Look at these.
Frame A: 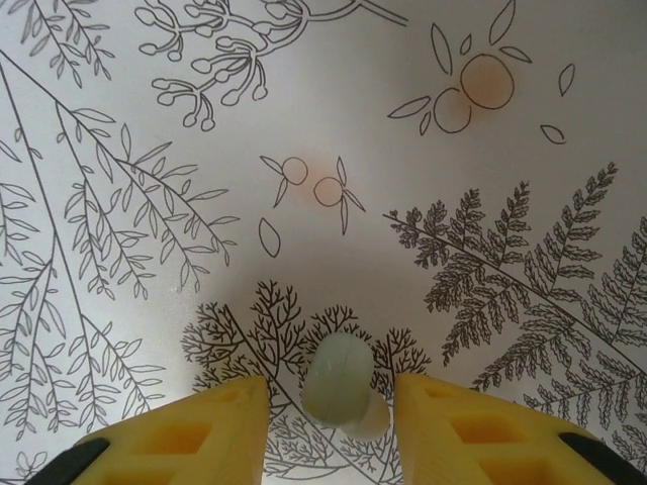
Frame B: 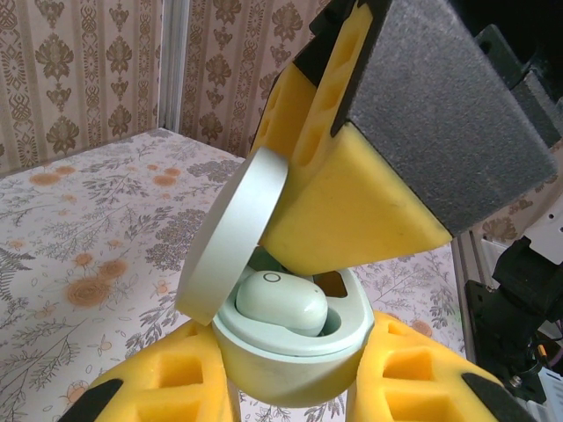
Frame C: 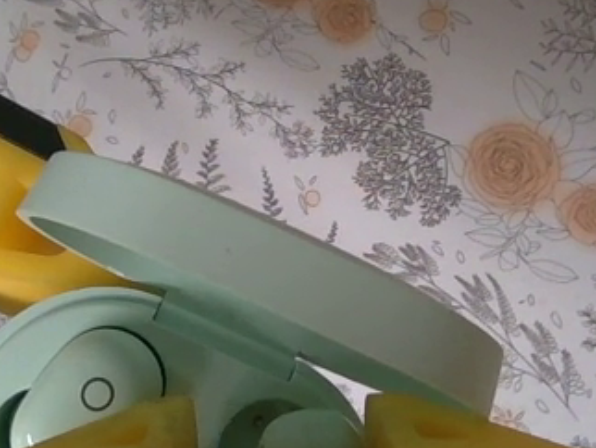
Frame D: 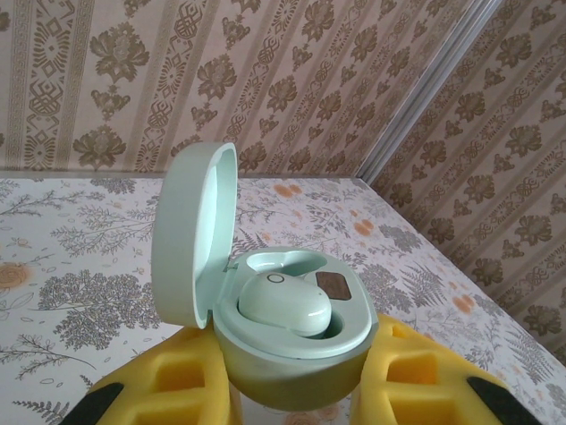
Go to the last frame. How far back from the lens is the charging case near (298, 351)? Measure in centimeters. 6.7
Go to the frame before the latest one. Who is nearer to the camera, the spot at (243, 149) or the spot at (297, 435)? spot at (297, 435)
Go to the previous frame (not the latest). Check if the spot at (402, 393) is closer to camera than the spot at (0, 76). Yes
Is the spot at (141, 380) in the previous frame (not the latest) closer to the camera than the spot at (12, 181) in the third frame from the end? Yes
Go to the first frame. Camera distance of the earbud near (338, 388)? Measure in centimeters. 8.8
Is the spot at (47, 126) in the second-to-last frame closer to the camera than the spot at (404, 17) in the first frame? No
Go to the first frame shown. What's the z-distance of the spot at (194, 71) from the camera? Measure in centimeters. 8.7
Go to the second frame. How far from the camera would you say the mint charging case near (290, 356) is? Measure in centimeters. 6.8
